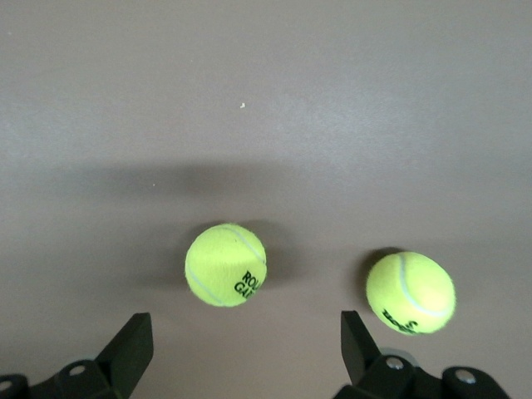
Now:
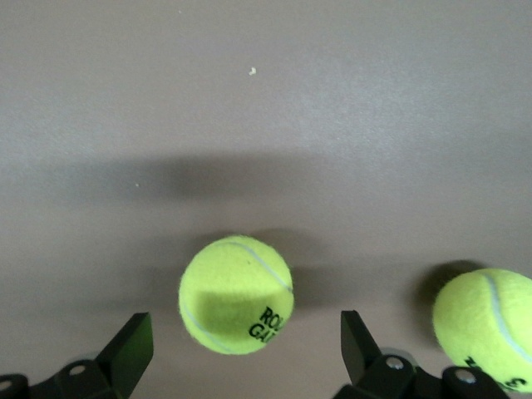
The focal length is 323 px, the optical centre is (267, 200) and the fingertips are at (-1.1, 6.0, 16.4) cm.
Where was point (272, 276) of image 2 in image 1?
[251, 251]
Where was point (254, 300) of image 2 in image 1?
[238, 266]
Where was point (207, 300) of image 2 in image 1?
[206, 265]
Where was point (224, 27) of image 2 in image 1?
[223, 73]
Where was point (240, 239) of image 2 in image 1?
[230, 226]
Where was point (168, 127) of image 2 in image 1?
[178, 143]
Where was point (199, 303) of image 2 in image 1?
[200, 268]
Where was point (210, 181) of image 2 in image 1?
[209, 183]
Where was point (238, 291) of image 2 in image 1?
[228, 259]
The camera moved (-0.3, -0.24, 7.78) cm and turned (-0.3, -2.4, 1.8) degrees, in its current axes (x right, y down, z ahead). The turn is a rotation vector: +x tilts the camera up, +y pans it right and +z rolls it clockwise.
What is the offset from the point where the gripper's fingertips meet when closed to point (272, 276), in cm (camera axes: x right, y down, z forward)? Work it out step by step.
Match in image 1: (251, 251)
Lens distortion: small
With the camera's turn undone = (251, 251) rotated by (0.3, 2.4, -1.8) degrees = (266, 249)
Shift in y = 249 - 276 = -27 px
Pixels from centre = 249 - 200 = 49 px
Depth = (focal length × move down - pixels from centre × move ahead) / shift = (323 × (-0.24) - 49 × 7.78) / (-27) = (-77.52 - 381.22) / (-27) = -458.74 / (-27) = 17.0 cm
Right of the camera = (x - centre x) × depth / focal length = (272 - 267) × 17.0 / 323 = 0.3 cm
Down from the camera = (y - centre y) × depth / focal length = (276 - 200) × 17.0 / 323 = 4.0 cm
From the fingertips = (right, down, depth) - fingertips = (0.3, 4.0, 17.0) - (-1.1, 6.0, 16.4) = (1.4, -2.0, 0.6) cm
Between the fingers? no
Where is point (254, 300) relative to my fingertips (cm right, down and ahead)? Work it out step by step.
Match in image 1: (238, 266)
Lens distortion: small
With the camera's turn undone = (238, 266) rotated by (0.3, 2.4, -1.8) degrees = (254, 265)
Shift in y = 265 - 300 = -35 px
Pixels from centre = 265 - 200 = 65 px
Depth = (focal length × move down - pixels from centre × move ahead) / shift = (323 × (-0.24) - 65 × 7.78) / (-35) = (-77.52 - 505.7) / (-35) = -583.22 / (-35) = 16.7 cm
Right of the camera = (x - centre x) × depth / focal length = (254 - 267) × 16.7 / 323 = -0.7 cm
Down from the camera = (y - centre y) × depth / focal length = (300 - 200) × 16.7 / 323 = 5.2 cm
From the fingertips = (right, down, depth) - fingertips = (-0.7, 5.2, 16.7) - (-1.1, 6.0, 16.4) = (0.4, -0.8, 0.3) cm
Between the fingers? yes
